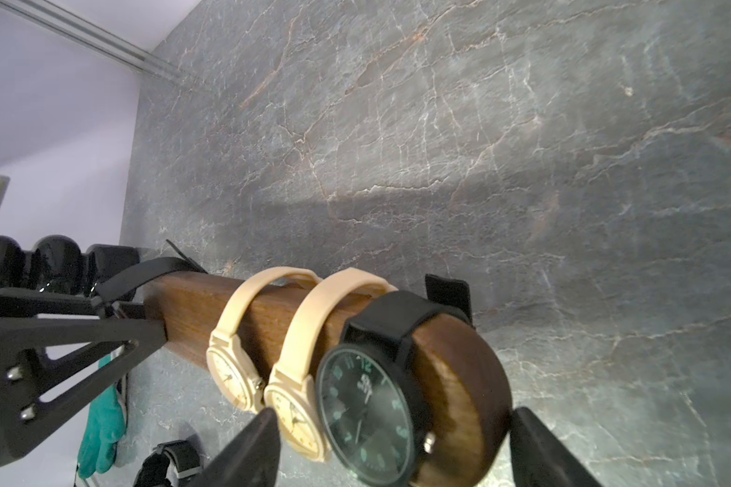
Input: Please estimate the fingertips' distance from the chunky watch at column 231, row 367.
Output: 0.078 metres
